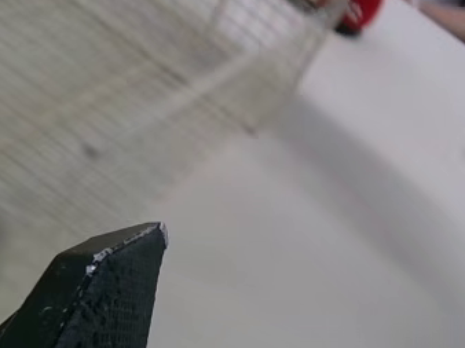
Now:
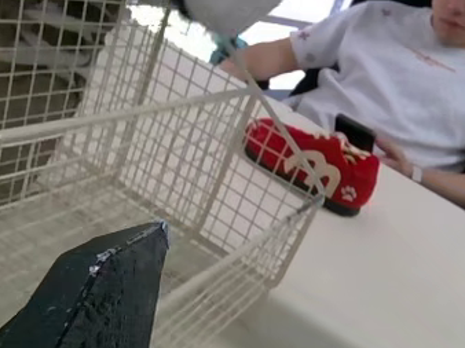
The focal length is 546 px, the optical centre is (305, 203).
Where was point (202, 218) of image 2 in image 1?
[215, 17]
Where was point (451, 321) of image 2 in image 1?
[446, 145]
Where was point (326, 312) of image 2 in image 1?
[331, 126]
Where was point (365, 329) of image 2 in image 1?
[367, 145]
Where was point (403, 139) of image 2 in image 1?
out of view
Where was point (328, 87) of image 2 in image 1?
out of view
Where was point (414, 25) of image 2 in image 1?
out of view
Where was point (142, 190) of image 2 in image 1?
out of view
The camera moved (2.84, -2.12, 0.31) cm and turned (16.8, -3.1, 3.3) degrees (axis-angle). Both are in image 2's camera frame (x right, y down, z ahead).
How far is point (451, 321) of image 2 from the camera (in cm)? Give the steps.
In image 1: (446, 145)
Lens distortion: small
With the camera's turn undone = (446, 145) rotated by (-16.8, 3.1, -3.3) degrees = (481, 298)
Disparity in x = 481 - 451 = 30 px
Pixels from centre = 481 - 305 = 176 px
Depth = (focal length · move right - pixels from centre · move ahead) / disparity = (546 · 2.84 - 176 · 0.31) / 30 = (1550.64 - 54.56) / 30 = 1496.08 / 30 = 49.9 cm
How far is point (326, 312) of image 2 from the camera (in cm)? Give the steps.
In image 1: (331, 126)
Lens distortion: small
With the camera's turn undone = (331, 126) rotated by (-16.8, 3.1, -3.3) degrees = (361, 285)
Disparity in x = 361 - 326 = 35 px
Pixels from centre = 361 - 305 = 56 px
Depth = (focal length · move right - pixels from centre · move ahead) / disparity = (546 · 2.84 - 56 · 0.31) / 35 = (1550.64 - 17.36) / 35 = 1533.28 / 35 = 43.8 cm
